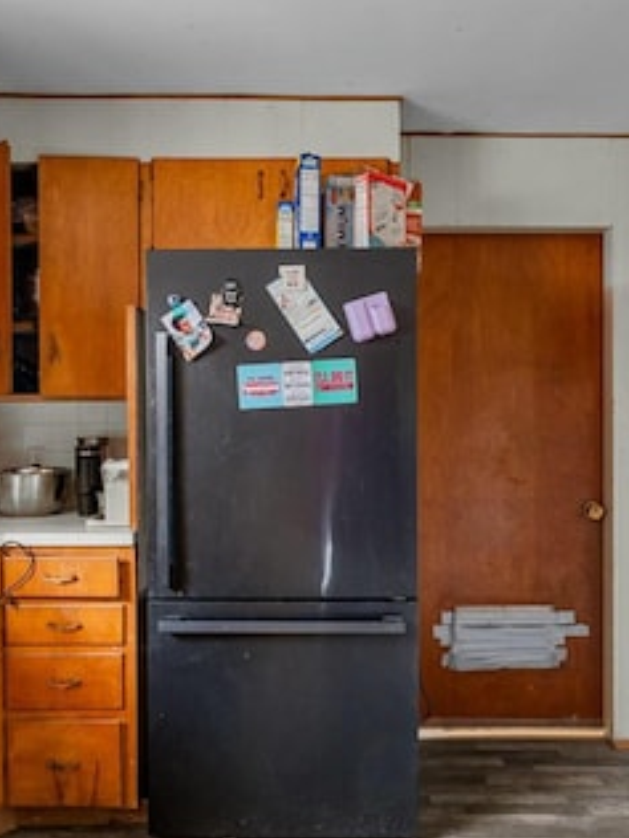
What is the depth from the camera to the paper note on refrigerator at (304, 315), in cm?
241.2
